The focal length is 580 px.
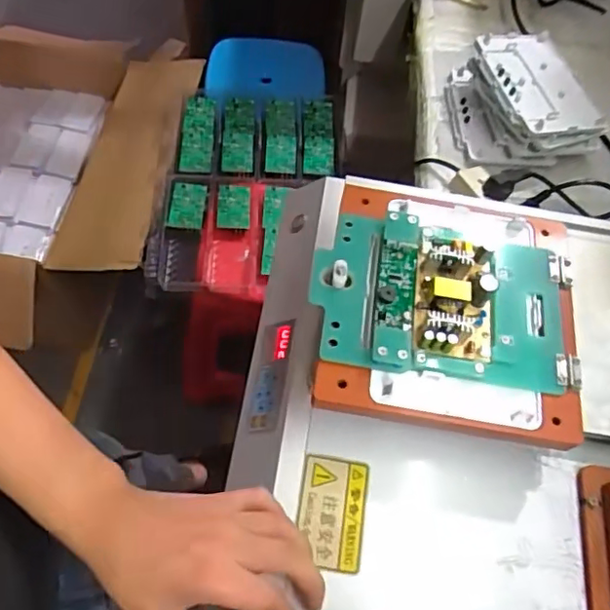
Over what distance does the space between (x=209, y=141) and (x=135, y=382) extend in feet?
2.78

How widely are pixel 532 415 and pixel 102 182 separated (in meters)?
1.16

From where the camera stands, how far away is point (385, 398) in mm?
425

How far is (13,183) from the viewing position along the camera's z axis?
1.37 m

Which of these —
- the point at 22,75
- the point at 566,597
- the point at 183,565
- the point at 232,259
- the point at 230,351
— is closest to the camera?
the point at 183,565

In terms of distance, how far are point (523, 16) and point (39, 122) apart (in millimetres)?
1141

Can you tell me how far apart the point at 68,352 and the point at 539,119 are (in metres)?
1.19

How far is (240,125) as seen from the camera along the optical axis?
1.20m

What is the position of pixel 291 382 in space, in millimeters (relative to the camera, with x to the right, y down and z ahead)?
(-11, 67, 497)

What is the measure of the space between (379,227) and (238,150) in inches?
29.99

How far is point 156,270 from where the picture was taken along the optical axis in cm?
100.0

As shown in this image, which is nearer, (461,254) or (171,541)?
(171,541)

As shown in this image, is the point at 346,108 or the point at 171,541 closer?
the point at 171,541

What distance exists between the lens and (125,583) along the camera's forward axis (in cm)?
36.8

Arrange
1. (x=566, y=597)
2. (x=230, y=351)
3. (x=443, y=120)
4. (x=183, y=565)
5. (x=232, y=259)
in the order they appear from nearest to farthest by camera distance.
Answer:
(x=183, y=565), (x=566, y=597), (x=443, y=120), (x=232, y=259), (x=230, y=351)

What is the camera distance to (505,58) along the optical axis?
804 mm

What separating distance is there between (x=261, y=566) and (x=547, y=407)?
23.4cm

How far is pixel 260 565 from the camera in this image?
0.39 m

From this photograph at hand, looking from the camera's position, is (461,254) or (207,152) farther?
(207,152)

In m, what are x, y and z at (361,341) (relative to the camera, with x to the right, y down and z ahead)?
(0.043, 0.028, 0.439)

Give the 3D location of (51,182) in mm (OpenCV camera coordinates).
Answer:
(-598, -288, 1352)

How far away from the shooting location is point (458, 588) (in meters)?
0.43

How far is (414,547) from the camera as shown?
44.4cm
